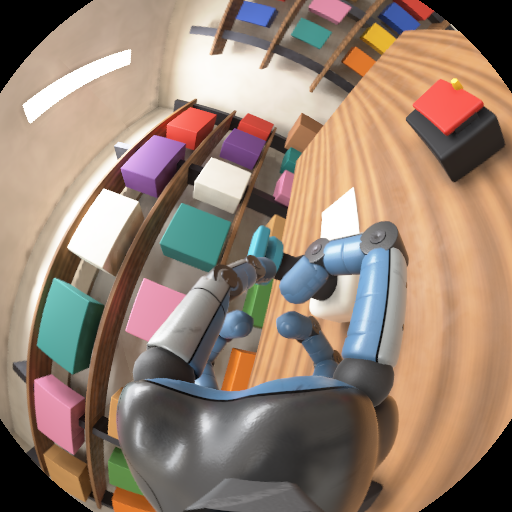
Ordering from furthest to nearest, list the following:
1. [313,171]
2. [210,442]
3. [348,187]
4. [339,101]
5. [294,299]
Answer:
[339,101], [313,171], [348,187], [294,299], [210,442]

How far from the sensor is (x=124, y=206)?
0.810 meters

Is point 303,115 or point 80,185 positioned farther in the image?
point 303,115

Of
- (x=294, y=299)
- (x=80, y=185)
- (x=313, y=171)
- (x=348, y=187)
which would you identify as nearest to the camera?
(x=294, y=299)

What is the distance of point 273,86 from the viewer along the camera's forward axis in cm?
137.2

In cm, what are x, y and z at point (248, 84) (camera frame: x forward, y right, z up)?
(139.3, -8.3, 190.3)

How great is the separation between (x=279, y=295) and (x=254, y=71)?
7.194 ft

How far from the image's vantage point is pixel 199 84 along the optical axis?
142.2 centimetres

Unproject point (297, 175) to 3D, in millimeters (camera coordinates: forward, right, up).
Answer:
(859, 213, 413)

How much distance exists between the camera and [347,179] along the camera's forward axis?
16.28 inches

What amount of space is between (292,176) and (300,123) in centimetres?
56.1

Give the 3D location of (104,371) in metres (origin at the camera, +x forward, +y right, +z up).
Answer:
(0.641, -0.873, -0.665)

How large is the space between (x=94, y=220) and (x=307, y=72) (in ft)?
7.308

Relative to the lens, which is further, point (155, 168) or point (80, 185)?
point (80, 185)

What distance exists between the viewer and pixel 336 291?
8.66 inches

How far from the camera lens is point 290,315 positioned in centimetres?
10.9

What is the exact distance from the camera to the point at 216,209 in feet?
4.823

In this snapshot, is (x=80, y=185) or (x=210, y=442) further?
(x=80, y=185)

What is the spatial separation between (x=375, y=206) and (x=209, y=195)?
1.040 meters

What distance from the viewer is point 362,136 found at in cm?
38.2

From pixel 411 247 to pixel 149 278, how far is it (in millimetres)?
1330

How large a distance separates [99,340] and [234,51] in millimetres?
2629

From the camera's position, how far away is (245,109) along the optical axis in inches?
67.12
